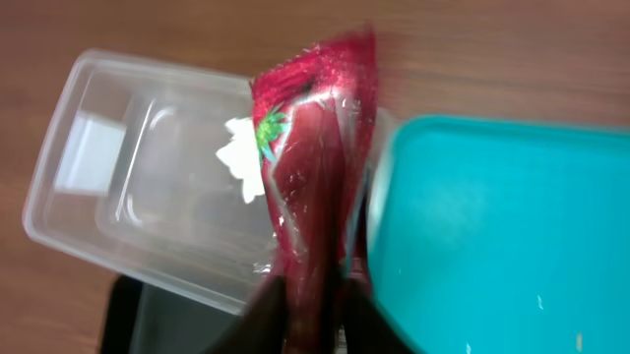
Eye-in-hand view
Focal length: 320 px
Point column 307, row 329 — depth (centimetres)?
About 8.3 centimetres
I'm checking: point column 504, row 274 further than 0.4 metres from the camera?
No
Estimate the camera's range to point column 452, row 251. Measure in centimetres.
About 31.7 centimetres
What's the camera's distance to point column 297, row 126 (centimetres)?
About 9.7 centimetres
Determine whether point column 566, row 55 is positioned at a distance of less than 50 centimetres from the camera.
Yes
